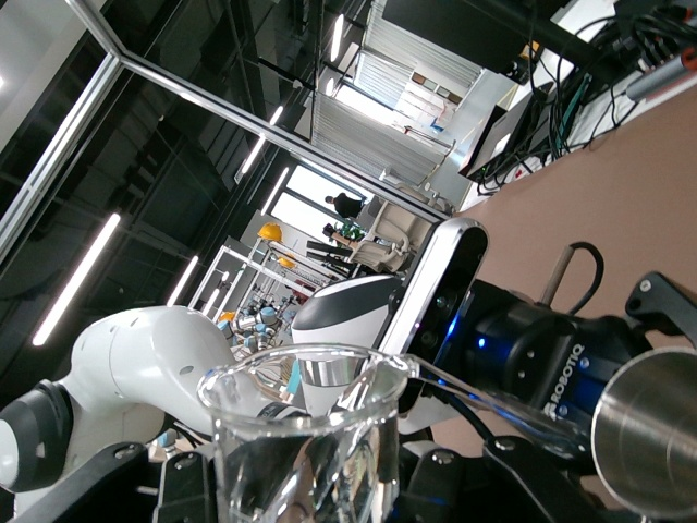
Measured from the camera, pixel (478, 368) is 8 inches away.
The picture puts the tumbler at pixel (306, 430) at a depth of 4 inches.
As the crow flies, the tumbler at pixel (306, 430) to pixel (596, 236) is 23 inches.
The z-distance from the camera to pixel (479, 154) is 49 inches.
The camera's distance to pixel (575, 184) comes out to 27 inches.
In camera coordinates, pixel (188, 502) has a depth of 4 inches.
